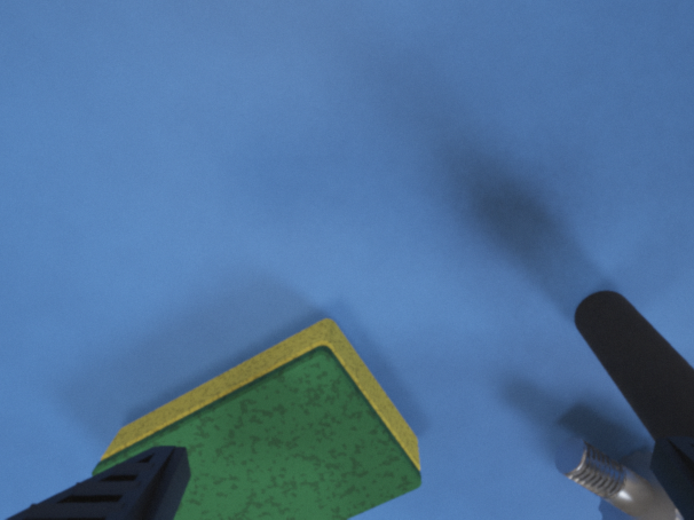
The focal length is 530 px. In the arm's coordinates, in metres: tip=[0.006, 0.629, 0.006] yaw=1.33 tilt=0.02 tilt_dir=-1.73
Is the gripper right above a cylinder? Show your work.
Cylinder: at (653, 372)
Spot straight below the gripper: (402, 284)
Offset right in the image ≈ 0.071 m
Offset up in the image ≈ -0.005 m
Image right, in the arm's axes = (cos(yaw), sin(yaw)) = (cos(1.33), sin(1.33)) = (0.238, 0.971)
Image up, in the arm's axes = (-sin(yaw), cos(yaw)) = (-0.971, 0.238)
Move = offset right × image right + offset up × image up = 0.071 × (0.238, 0.971) + (-0.005) × (-0.971, 0.238) = (0.022, 0.068) m
Target = tip + move = (0.006, 0.629) + (0.022, 0.068) = (0.028, 0.697) m
Length of the move = √(0.022² + 0.068²) = 0.071 m
Lined up (within 0.02 m)? 0.071 ≥ 0.02, so no
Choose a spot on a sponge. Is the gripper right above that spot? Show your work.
Sponge: at (284, 436)
Spot straight below the gripper: (402, 284)
Offset right in the image ≈ -0.045 m
Offset up in the image ≈ -0.049 m
Image right, in the arm's axes = (cos(yaw), sin(yaw)) = (cos(1.33), sin(1.33)) = (0.238, 0.971)
Image up, in the arm's axes = (-sin(yaw), cos(yaw)) = (-0.971, 0.238)
Move = offset right × image right + offset up × image up = -0.045 × (0.238, 0.971) + (-0.049) × (-0.971, 0.238) = (0.037, -0.055) m
Target = tip + move = (0.006, 0.629) + (0.037, -0.055) = (0.043, 0.574) m
Length of the move = √(0.037² + (-0.055)²) = 0.066 m
Lined up (within 0.02 m)? 0.066 ≥ 0.02, so no
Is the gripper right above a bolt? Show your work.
Bolt: at (616, 481)
Spot straight below the gripper: (402, 284)
Offset right in the image ≈ 0.080 m
Offset up in the image ≈ -0.072 m
Image right, in the arm's axes = (cos(yaw), sin(yaw)) = (cos(1.33), sin(1.33)) = (0.238, 0.971)
Image up, in the arm's axes = (-sin(yaw), cos(yaw)) = (-0.971, 0.238)
Move = offset right × image right + offset up × image up = 0.080 × (0.238, 0.971) + (-0.072) × (-0.971, 0.238) = (0.089, 0.061) m
Target = tip + move = (0.006, 0.629) + (0.089, 0.061) = (0.095, 0.690) m
Length of the move = √(0.089² + 0.061²) = 0.108 m
Lined up (within 0.02 m)? 0.108 ≥ 0.02, so no
